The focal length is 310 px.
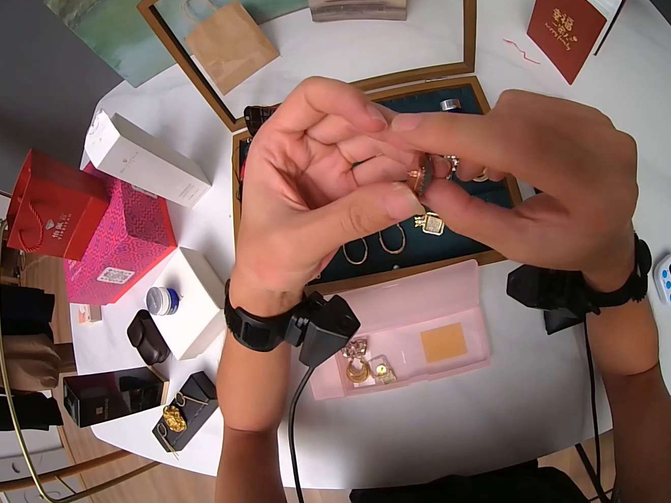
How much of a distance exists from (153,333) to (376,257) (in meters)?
0.355

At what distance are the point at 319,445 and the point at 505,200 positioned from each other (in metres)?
0.379

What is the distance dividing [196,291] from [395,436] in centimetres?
30.5

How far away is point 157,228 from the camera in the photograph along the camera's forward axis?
423 millimetres

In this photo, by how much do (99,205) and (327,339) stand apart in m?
0.423

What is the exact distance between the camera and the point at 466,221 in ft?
0.406

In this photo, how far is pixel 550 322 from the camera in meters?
0.289

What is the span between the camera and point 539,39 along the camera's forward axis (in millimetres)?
338

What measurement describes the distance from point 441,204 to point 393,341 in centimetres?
25.9

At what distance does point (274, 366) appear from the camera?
258 mm

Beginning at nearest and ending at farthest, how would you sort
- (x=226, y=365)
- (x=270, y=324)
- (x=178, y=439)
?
(x=270, y=324), (x=226, y=365), (x=178, y=439)

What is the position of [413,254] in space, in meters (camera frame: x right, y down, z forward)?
(0.088, 0.004, 0.350)

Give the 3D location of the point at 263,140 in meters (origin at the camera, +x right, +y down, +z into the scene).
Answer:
(-0.037, -0.055, 0.148)

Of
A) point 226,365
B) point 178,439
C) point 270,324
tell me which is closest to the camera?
point 270,324

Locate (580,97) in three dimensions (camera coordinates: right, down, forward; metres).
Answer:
(0.358, -0.232, 0.316)

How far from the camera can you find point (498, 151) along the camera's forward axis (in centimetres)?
8.4

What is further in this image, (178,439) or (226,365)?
(178,439)

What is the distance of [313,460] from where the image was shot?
0.356 m

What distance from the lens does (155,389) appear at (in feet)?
1.318

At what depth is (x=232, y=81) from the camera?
512mm

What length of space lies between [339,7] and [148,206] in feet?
1.505

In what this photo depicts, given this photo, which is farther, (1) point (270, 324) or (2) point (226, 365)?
(2) point (226, 365)
